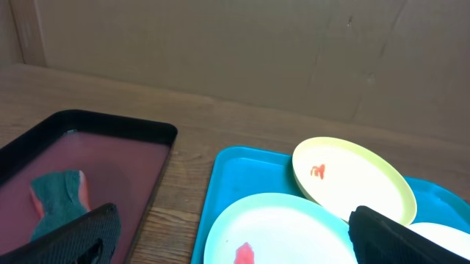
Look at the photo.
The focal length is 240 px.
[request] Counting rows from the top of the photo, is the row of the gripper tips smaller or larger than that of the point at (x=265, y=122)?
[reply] Larger
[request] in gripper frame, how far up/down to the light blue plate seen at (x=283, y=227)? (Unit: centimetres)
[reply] Down by 16.2cm
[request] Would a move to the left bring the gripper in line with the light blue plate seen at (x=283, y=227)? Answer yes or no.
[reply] No
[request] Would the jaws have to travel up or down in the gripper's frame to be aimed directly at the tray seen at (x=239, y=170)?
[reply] Down
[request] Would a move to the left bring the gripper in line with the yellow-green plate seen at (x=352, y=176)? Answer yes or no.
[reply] No
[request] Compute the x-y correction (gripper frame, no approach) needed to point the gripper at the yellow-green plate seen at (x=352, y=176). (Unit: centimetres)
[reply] Right by 19.7cm and down by 17.0cm
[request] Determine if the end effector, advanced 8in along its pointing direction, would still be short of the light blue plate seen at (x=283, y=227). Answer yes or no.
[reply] No
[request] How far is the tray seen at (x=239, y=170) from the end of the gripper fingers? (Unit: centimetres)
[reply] 28.1cm
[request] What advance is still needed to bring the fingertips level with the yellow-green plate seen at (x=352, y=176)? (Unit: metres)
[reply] 0.257m
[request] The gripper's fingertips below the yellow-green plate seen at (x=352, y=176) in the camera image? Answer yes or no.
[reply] Yes
